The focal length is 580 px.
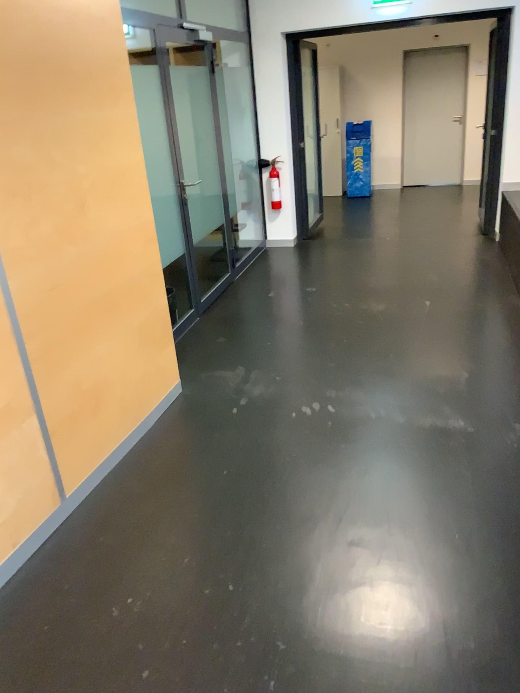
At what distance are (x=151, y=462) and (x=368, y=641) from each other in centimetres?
132

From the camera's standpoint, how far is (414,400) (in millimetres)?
3035

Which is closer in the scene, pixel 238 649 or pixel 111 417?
pixel 238 649

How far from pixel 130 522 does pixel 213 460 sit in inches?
20.9

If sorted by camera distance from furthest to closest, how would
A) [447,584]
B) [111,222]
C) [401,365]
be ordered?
1. [401,365]
2. [111,222]
3. [447,584]

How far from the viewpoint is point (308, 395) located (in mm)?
3189

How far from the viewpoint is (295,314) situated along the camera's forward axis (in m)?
4.36

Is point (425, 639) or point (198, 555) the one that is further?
point (198, 555)

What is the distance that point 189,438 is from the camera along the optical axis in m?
2.86

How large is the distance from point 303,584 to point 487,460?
1.07m

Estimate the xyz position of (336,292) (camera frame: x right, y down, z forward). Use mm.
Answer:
(631, -382, 4727)

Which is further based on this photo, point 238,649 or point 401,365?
point 401,365

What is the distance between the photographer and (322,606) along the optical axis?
1.77 m

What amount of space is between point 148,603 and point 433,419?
1.64 meters

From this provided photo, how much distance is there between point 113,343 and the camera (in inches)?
105

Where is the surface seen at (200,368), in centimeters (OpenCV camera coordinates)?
(-37, 18, 364)

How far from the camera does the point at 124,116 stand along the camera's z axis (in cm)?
265

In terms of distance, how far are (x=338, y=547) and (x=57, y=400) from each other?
119 cm

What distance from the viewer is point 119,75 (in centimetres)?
260

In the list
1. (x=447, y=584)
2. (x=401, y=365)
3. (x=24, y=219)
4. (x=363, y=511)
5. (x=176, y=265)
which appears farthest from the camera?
(x=176, y=265)

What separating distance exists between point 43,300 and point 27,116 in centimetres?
65

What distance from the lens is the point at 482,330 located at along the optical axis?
3.79 meters

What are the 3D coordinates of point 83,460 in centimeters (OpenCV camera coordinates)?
(-74, 51, 243)
